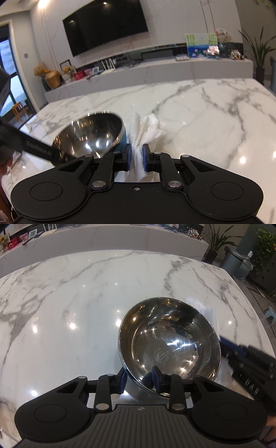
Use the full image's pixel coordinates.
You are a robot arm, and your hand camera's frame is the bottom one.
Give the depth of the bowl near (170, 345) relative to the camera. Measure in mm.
174
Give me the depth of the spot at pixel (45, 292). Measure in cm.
23.3
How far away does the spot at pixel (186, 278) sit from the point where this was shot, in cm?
33.9
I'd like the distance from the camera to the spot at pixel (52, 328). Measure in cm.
19.7
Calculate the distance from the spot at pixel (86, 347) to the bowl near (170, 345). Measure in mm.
129
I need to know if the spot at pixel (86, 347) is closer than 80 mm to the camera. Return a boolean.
False
